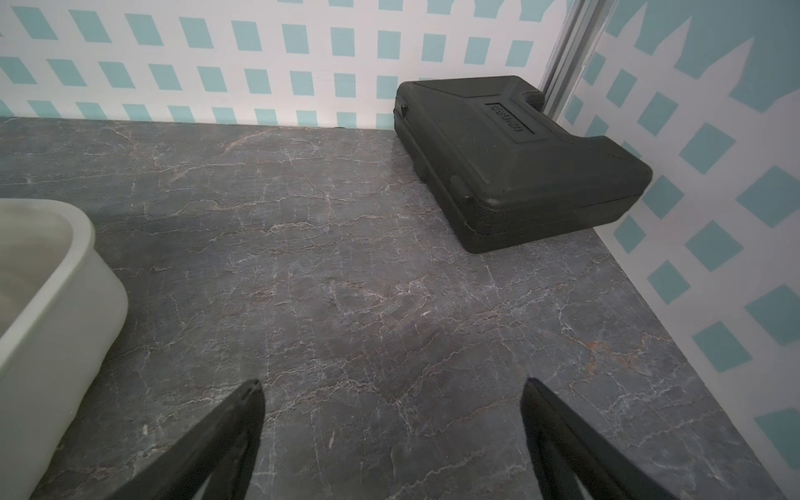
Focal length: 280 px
[request] How far does the black hard case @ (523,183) sit to either side of the jaws, in centimeters?
[reply] right 10.4 cm
[request] gripper pushed 10 cm where it points... still short of the black hard case? Reply YES or NO.
[reply] YES
[request] Given the wrist camera frame, should the end effector be moved up or down to point directly at the black hard case?
[reply] up
